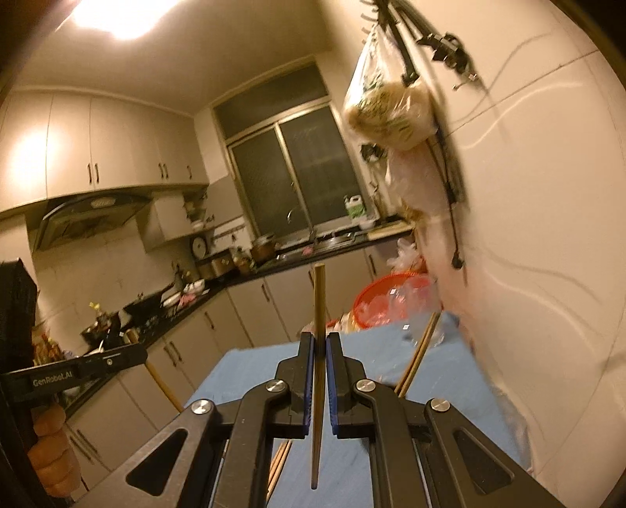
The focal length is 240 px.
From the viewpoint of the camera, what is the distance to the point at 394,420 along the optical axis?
63mm

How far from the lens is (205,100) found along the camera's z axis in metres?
1.78

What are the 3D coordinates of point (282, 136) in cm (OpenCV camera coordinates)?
(-31.5, -131.0, 196.7)

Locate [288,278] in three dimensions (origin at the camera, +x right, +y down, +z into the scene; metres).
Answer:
(-0.193, 0.019, 1.690)

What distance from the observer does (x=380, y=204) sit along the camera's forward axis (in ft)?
6.19

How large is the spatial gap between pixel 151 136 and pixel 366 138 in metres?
1.83

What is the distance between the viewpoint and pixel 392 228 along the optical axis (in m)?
1.53

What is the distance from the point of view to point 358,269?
157.2 centimetres

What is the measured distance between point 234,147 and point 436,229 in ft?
6.83

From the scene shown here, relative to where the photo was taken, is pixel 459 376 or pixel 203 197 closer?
pixel 459 376

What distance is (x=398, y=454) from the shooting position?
0.166ft

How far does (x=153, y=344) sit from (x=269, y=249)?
1288 mm

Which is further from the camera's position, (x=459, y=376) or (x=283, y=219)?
(x=283, y=219)

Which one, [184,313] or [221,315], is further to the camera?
[221,315]

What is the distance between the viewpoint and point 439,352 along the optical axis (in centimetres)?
45.5

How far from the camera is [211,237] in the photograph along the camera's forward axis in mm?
2289

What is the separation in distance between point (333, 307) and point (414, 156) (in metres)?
1.25

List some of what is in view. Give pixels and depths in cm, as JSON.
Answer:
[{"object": "light wooden chopstick", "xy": [319, 309], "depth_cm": 12.0}]
